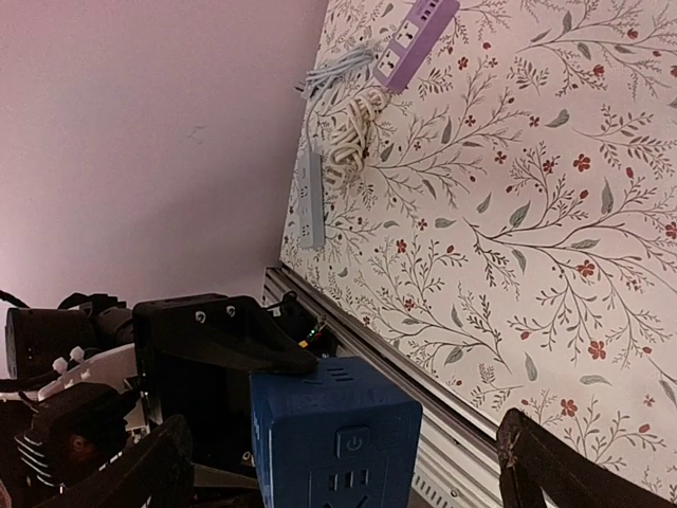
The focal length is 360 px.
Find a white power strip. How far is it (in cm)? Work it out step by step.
Location: (311, 200)
Opposite edges: (308, 154), (312, 248)
Size in the image = √((312 − 308)² + (248 − 154)²) = 94 px
Physical size ≈ 17.6 cm
Distance from the camera = focal length × physical size / size in the image = 360 × 17.6 / 94 = 67.4 cm
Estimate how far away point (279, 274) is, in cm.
79.7
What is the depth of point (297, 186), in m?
0.714
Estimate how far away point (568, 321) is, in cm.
28.3
